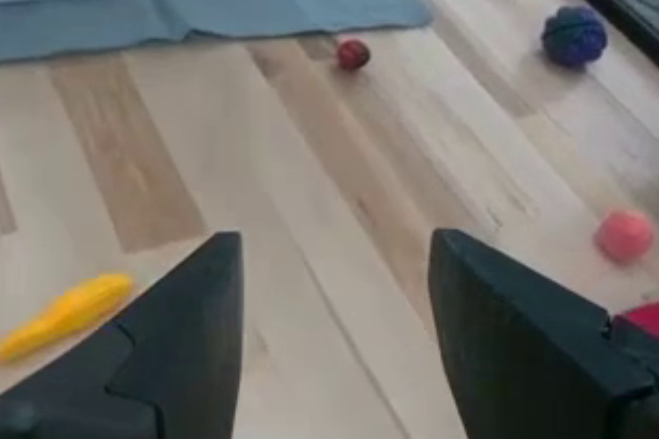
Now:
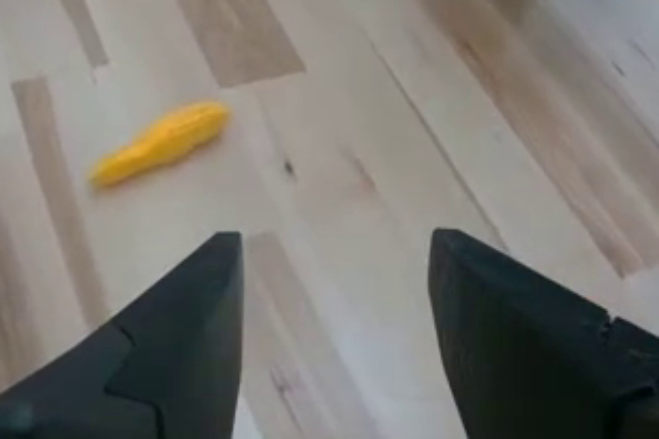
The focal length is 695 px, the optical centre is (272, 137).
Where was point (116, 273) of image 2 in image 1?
out of view
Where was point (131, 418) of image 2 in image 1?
on the gripper
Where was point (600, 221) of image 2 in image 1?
hidden
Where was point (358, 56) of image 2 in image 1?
[258, 217]
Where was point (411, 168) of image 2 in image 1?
[304, 329]
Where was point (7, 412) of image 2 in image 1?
on the gripper
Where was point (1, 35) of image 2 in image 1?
out of view
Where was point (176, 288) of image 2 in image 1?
on the gripper
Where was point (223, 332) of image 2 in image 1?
on the gripper
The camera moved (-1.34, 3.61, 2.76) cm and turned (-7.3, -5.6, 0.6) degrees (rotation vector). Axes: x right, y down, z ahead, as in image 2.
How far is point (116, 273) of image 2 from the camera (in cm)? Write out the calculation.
Match in image 1: out of view, so can't triangulate
Depth ≈ 25.5 cm
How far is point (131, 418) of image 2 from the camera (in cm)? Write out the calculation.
Match in image 1: it moves with the camera, so can't triangulate
Depth ≈ 5.3 cm
